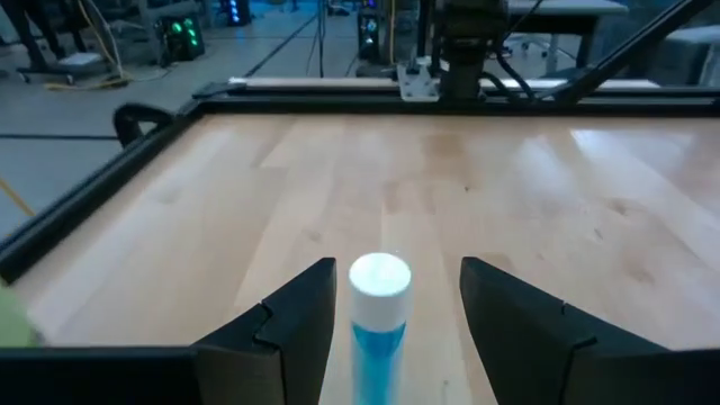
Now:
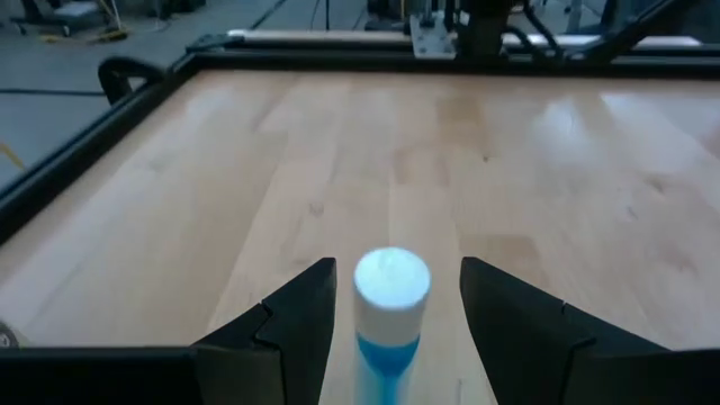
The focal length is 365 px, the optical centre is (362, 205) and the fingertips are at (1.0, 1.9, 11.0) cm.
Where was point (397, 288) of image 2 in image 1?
[386, 279]
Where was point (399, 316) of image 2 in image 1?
[387, 302]
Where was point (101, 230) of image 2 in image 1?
[118, 256]
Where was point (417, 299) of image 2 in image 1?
[401, 288]
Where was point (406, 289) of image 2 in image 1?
[394, 280]
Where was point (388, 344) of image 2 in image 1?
[378, 329]
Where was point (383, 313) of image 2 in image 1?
[373, 299]
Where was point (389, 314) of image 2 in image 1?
[378, 299]
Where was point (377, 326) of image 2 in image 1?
[368, 312]
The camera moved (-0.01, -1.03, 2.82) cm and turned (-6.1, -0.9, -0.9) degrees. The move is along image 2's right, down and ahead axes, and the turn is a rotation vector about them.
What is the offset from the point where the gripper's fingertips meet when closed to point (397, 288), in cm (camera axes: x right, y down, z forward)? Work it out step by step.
Same point in image 1: (386, 279)
Lens distortion: small
With the camera's turn undone = (386, 279) rotated by (6.1, 0.9, 0.9) degrees = (391, 240)
Shift in y = 240 - 288 = -48 px
Pixels from centre = 240 - 205 = 35 px
Depth = (focal length · move down - pixels from centre · move ahead) / shift = (365 · (-1.03) - 35 · 2.82) / (-48) = (-375.95 - 98.7) / (-48) = -474.65 / (-48) = 9.9 cm
Right of the camera = (x - centre x) · depth / focal length = (397 - 362) · 9.9 / 365 = 0.9 cm
Down from the camera = (y - centre y) · depth / focal length = (288 - 205) · 9.9 / 365 = 2.3 cm
Offset = (right, down, depth) - fingertips = (0.9, 2.3, 9.9) - (1.0, 1.9, 11.0) = (-0.1, 0.4, -1.1) cm
Between the fingers? yes
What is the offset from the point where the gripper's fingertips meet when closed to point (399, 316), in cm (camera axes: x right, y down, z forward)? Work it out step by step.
Same point in image 1: (387, 302)
Lens distortion: small
With the camera's turn undone = (387, 302) rotated by (6.1, 0.9, 0.9) degrees = (391, 262)
Shift in y = 262 - 316 = -54 px
Pixels from centre = 262 - 205 = 57 px
Depth = (focal length · move down - pixels from centre · move ahead) / shift = (365 · (-1.03) - 57 · 2.82) / (-54) = (-375.95 - 160.74) / (-54) = -536.69 / (-54) = 9.9 cm
Right of the camera = (x - centre x) · depth / focal length = (399 - 362) · 9.9 / 365 = 1.0 cm
Down from the camera = (y - centre y) · depth / focal length = (316 - 205) · 9.9 / 365 = 3.0 cm
Offset = (right, down, depth) - fingertips = (1.0, 3.0, 9.9) - (1.0, 1.9, 11.0) = (0.0, 1.1, -1.1) cm
Between the fingers? yes
